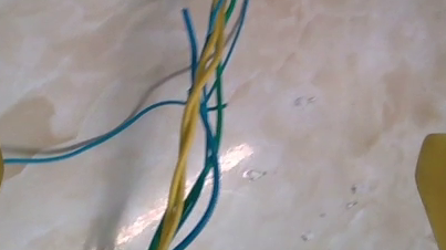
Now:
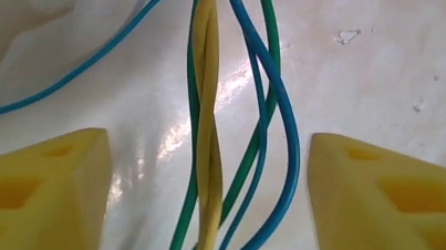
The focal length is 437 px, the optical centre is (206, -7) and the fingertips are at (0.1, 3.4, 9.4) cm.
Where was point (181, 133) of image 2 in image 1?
[129, 231]
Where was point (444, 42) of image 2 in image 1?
[330, 188]
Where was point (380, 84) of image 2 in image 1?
[277, 215]
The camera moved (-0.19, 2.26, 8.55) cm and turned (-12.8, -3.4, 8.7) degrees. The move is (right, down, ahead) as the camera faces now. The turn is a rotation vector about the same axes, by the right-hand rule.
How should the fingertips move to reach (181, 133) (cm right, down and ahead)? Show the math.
In image 1: (129, 231)
Lens distortion: small, but the parallax is too slight for a reliable depth
Depth by eye ≈ 14.1 cm
Right of the camera = (x - centre x) * depth / focal length = (181 - 206) * 14.1 / 437 = -0.8 cm
Down from the camera = (y - centre y) * depth / focal length = (133 - (-7)) * 14.1 / 437 = 4.5 cm
From the fingertips = (right, down, depth) - fingertips = (-0.8, 4.5, 14.1) - (0.1, 3.4, 9.4) = (-0.9, 1.1, 4.7) cm
Would closing now pinch that exact spot? no
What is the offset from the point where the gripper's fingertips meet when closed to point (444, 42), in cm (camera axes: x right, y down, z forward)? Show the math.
In image 1: (330, 188)
Lens distortion: small
Without the rotation = (330, 188) rotated by (12.8, 3.4, -8.7) degrees = (369, 61)
Disparity in x = 369 - 444 = -75 px
Pixels from centre = 369 - 206 = 163 px
Depth = (focal length * move right - pixels from centre * move ahead) / disparity = (437 * (-0.19) - 163 * 8.55) / (-75) = (-83.03 - 1393.65) / (-75) = -1476.68 / (-75) = 19.7 cm
Right of the camera = (x - centre x) * depth / focal length = (444 - 206) * 19.7 / 437 = 10.7 cm
Down from the camera = (y - centre y) * depth / focal length = (42 - (-7)) * 19.7 / 437 = 2.2 cm
From the fingertips = (right, down, depth) - fingertips = (10.7, 2.2, 19.7) - (0.1, 3.4, 9.4) = (10.6, -1.2, 10.3) cm
Would closing now pinch that exact spot? no
